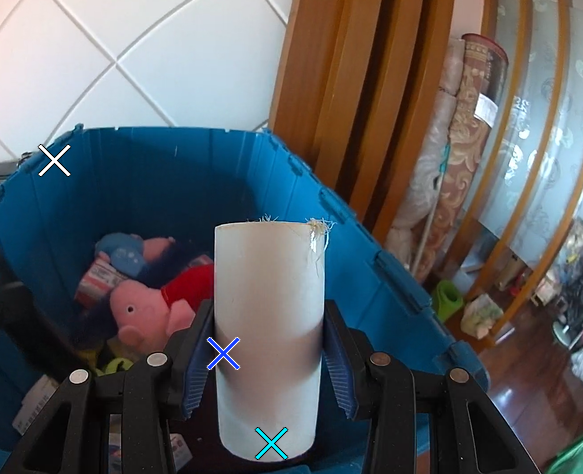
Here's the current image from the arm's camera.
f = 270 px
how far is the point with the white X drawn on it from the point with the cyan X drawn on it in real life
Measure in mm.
443

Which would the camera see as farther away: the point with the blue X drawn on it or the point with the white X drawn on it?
point with the white X drawn on it

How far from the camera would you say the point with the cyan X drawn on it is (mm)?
86

